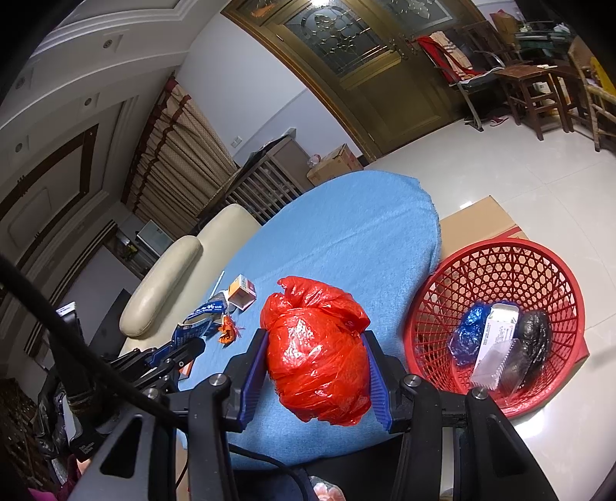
Q: I want to know how far pixel x=353, y=239 is from pixel x=221, y=251. Measure in centimeters. Round it. Number only.
A: 81
Q: How far is pixel x=297, y=96 from me, looking through this camera? Measure in centimeters. Round it. Number only.
A: 204
Q: For pixel x=353, y=239 and pixel x=287, y=352, whose distance to the camera is larger?
A: pixel x=353, y=239
Q: From the camera's point of view, how much farther is pixel x=241, y=177 than pixel x=392, y=192? Measure in centimeters. Round it. Number only.
A: 180
Q: What distance is pixel x=377, y=407 from the camera at? Measure in centimeters. Round it. Number only.
A: 8
